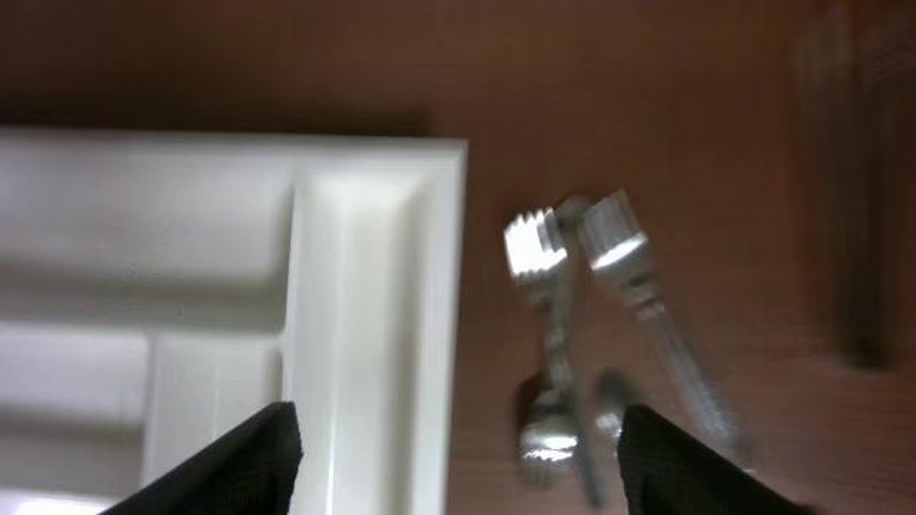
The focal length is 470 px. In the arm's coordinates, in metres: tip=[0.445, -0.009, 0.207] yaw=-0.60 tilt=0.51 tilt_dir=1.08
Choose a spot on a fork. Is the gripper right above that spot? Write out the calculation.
Fork: pixel (616, 241)
Where the gripper would land: (474, 334)
Error right in the picture ≈ 0.093 m
Error up in the picture ≈ 0.062 m
Picture right, in the arm's axes = (cos(yaw), sin(yaw)) = (cos(-0.60), sin(-0.60)) = (0.825, -0.565)
Picture up, in the arm's axes = (-sin(yaw), cos(yaw)) = (0.565, 0.825)
Move = error right * picture right + error up * picture up = 0.093 * (0.825, -0.565) + 0.062 * (0.565, 0.825) = (0.112, -0.001) m
New position = tip + move = (0.445, -0.009) + (0.112, -0.001) = (0.557, -0.010) m
Length of the move = sqrt(0.112^2 + (-0.001)^2) = 0.112 m
Lined up (within 0.02 m)? 0.112 >= 0.02, so no
